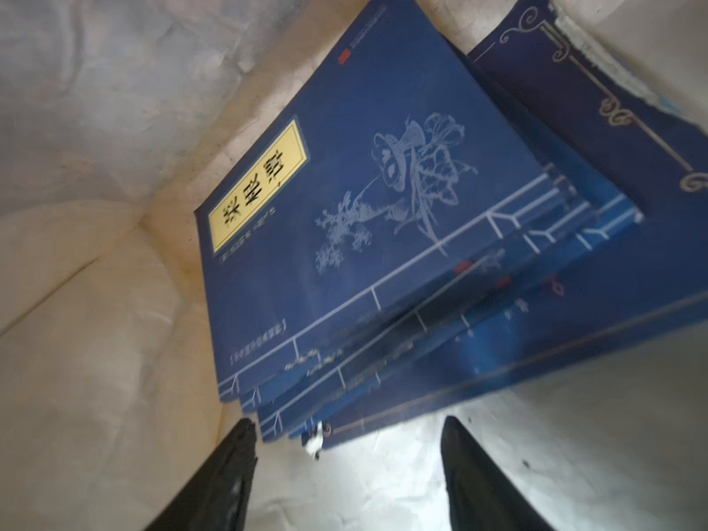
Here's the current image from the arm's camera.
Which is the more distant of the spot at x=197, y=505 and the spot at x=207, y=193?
The spot at x=207, y=193
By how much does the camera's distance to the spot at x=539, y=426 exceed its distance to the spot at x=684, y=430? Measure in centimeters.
Approx. 2.4 cm
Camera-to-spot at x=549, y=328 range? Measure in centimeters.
Approx. 12.3 cm
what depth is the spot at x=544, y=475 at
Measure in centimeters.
Approx. 12.0 cm
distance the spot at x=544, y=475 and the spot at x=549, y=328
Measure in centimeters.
Approx. 5.4 cm
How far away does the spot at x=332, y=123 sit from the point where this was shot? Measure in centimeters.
Approx. 15.5 cm
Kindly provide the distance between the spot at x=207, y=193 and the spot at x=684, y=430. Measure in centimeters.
Approx. 25.8 cm
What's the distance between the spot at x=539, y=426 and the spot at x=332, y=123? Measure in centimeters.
Approx. 16.1 cm
